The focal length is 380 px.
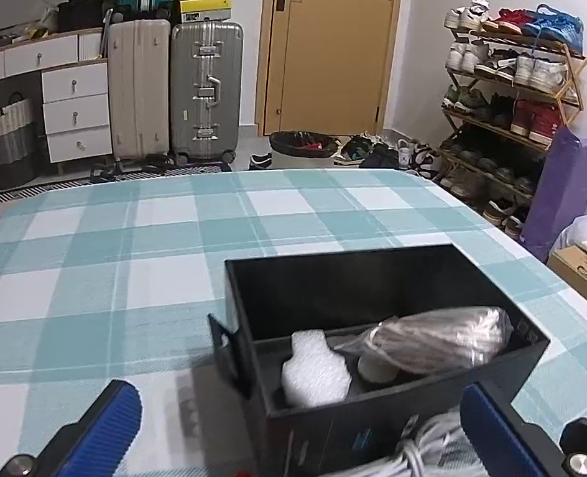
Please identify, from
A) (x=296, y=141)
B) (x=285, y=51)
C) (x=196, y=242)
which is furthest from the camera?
(x=285, y=51)

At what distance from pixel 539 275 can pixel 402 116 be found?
7.724 ft

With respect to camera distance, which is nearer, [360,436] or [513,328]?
[360,436]

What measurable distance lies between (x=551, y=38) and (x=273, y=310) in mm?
1513

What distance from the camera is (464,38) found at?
1532mm

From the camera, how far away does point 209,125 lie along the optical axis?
181.6 cm

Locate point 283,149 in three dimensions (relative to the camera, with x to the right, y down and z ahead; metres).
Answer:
(-0.034, -0.310, 1.306)

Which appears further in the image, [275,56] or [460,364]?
[275,56]

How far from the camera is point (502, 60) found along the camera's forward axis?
132.9cm

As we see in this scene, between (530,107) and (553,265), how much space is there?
0.65 metres

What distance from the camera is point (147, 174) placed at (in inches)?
68.66

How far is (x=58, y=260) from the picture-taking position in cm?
34.2

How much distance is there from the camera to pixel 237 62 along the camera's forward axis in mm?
1705

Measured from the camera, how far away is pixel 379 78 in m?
2.48

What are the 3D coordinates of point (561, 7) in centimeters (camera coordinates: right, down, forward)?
(116.3, -106.4, 114.4)

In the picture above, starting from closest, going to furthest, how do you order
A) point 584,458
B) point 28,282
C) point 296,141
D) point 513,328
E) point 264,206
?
point 584,458
point 513,328
point 28,282
point 264,206
point 296,141

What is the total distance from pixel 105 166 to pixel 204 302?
1.73 metres

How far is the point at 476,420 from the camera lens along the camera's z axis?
0.304 ft

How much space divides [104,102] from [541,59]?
1.92 meters

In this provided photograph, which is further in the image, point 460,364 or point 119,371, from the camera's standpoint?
point 119,371

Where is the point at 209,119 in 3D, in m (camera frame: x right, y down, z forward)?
(-0.415, -0.591, 1.797)

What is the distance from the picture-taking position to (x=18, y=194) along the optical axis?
4.950ft

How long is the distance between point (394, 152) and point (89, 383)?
1989 millimetres
